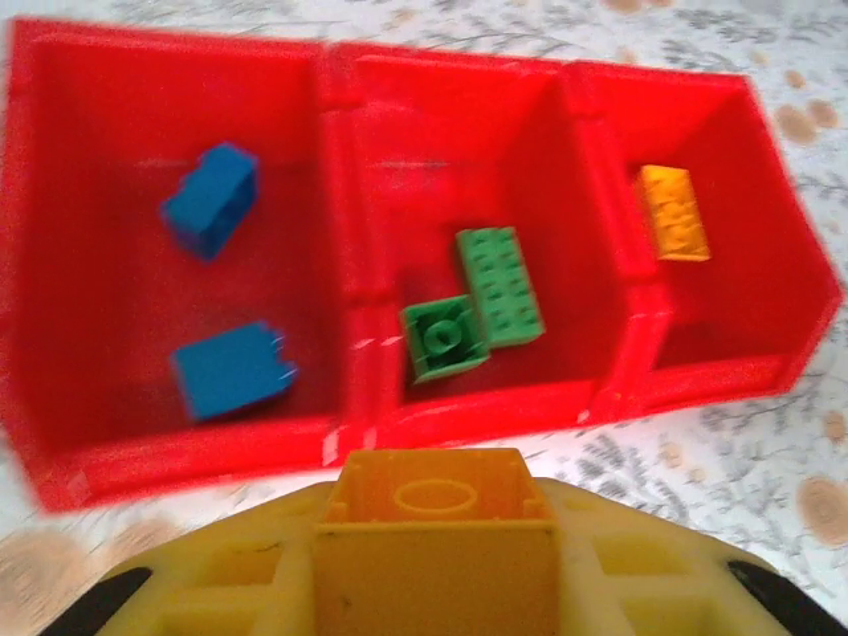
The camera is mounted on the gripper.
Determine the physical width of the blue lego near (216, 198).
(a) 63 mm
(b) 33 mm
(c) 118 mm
(b)
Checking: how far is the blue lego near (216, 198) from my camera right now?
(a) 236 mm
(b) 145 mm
(a)
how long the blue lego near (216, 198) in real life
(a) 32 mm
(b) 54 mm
(b)
